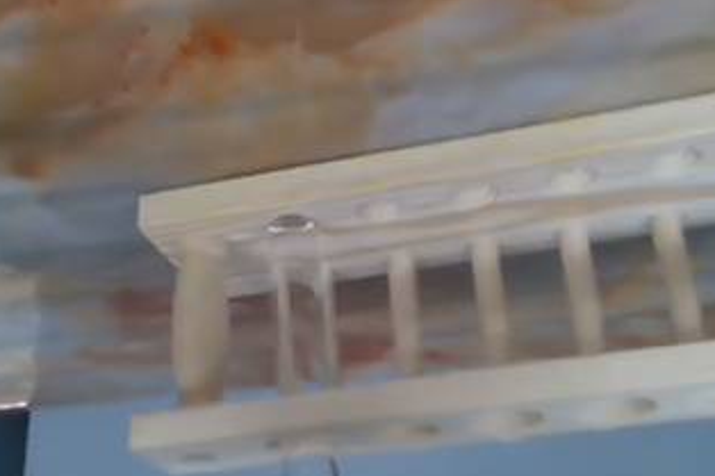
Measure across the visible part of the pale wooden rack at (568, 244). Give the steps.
Real span ≈ 8.5 cm
Edges: (552, 123), (593, 430)
Apparent span = √((593 - 552)² + (430 - 123)²) = 310 px
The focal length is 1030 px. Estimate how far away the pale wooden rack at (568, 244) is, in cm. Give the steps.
Distance = focal length × real span / apparent span = 1030 × 8.5 / 310 = 28.2 cm
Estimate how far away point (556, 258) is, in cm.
38.0
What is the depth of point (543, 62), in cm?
26.7
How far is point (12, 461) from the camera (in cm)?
82.0
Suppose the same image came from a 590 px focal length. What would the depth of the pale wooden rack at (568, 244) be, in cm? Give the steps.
Distance = focal length × real span / apparent span = 590 × 8.5 / 310 = 16.2 cm
